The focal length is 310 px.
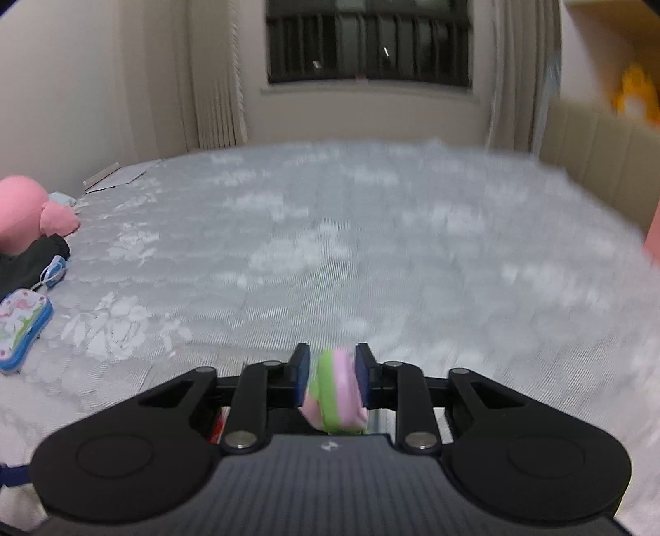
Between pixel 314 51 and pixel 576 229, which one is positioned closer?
pixel 576 229

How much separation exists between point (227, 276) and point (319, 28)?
1980mm

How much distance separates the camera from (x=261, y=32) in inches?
58.60

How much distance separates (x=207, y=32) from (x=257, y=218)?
1.825 meters

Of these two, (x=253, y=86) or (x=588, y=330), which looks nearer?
(x=588, y=330)

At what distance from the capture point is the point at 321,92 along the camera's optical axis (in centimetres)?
171.5

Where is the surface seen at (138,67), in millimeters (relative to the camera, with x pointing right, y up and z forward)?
(-1004, 1104, 1081)

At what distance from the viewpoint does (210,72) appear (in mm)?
1555

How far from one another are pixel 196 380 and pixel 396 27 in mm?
2253

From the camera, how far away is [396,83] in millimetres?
1671

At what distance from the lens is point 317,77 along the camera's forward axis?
171.1cm

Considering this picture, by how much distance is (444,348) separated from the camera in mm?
302

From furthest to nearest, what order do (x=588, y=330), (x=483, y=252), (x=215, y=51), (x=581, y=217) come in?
(x=215, y=51) > (x=581, y=217) > (x=483, y=252) > (x=588, y=330)

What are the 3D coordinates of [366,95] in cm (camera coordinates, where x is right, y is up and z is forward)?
(22.9, 117.3, 170.8)

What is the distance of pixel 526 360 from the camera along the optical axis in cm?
27.6

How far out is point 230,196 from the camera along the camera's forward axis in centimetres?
67.7

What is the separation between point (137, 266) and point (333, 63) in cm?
189.1
